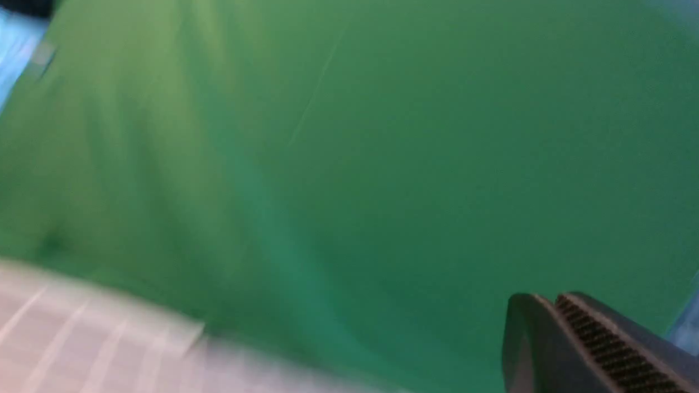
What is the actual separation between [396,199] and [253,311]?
0.647 feet

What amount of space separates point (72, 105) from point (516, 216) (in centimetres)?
48.1

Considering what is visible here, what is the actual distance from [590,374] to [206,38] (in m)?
0.507

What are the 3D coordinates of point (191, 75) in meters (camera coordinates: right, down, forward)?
(-0.163, -0.124, 0.523)

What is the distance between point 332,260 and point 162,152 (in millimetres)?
213

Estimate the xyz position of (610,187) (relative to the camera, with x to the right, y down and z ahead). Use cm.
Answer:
(28.5, -1.0, 55.2)

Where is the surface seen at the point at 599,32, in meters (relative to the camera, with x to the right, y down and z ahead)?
(0.259, -0.170, 0.526)

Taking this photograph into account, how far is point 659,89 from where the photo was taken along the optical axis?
536 mm

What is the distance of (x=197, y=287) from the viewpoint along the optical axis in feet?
1.774

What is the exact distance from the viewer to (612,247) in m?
0.563

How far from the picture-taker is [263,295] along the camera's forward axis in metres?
0.548

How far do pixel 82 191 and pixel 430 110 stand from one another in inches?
14.75

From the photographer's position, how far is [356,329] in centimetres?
56.7

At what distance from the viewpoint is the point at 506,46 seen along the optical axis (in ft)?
1.724

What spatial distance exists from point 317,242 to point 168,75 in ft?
0.764

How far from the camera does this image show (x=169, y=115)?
1.724ft

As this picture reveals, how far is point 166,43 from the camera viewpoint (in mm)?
516

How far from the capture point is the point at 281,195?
544mm
